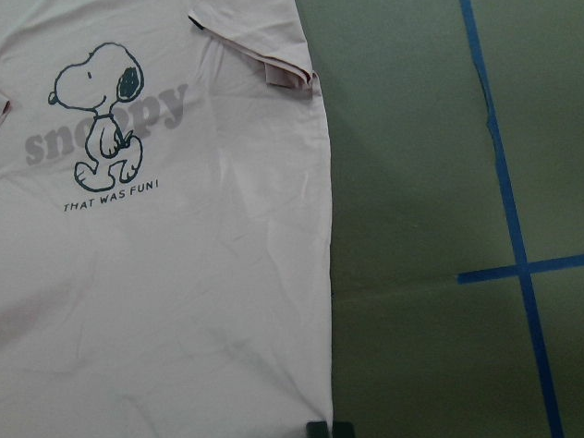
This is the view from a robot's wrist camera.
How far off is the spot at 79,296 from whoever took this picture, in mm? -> 416
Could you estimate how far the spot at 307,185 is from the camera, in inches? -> 15.5
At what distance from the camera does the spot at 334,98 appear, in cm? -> 43.3
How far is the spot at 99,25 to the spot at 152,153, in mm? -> 173
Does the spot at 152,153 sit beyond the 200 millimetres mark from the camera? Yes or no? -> yes
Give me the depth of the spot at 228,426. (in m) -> 0.338
